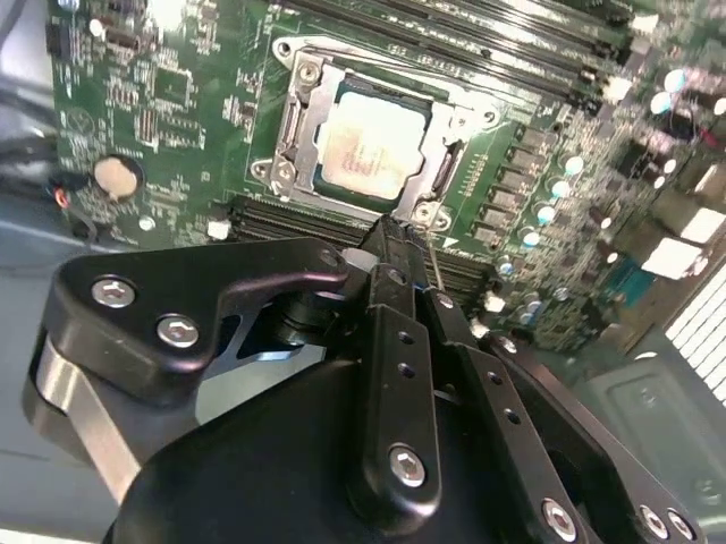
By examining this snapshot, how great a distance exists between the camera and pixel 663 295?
0.224 metres

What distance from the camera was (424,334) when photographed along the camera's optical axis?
96mm

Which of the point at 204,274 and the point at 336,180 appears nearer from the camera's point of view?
the point at 204,274

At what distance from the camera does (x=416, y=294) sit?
12.8 centimetres

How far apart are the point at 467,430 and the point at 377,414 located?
25 millimetres

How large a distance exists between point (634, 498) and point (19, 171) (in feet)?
0.957

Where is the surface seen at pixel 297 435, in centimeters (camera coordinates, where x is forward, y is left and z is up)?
(6.7, 0.9, -2.5)

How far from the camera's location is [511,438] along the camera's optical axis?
7.6 cm

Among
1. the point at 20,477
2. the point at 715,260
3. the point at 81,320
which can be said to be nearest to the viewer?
the point at 81,320

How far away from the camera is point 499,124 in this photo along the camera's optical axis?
0.203m

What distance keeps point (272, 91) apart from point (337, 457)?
0.172 meters

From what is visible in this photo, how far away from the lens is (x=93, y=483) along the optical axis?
0.134m

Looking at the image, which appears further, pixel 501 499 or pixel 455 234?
pixel 455 234

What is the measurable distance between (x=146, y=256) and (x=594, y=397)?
215 millimetres

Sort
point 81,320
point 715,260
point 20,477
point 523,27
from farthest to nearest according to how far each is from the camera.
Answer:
point 715,260, point 523,27, point 20,477, point 81,320

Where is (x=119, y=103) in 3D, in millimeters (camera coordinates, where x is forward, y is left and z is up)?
(202, 109, 75)

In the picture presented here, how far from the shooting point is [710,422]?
7.26 inches

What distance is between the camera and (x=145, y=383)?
66mm

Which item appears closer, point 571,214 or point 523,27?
point 523,27

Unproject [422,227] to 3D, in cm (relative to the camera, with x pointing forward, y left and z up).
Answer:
(22.7, -3.1, 2.2)

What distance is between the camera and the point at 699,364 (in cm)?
19.8

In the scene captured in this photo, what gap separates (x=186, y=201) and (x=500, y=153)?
0.156 meters
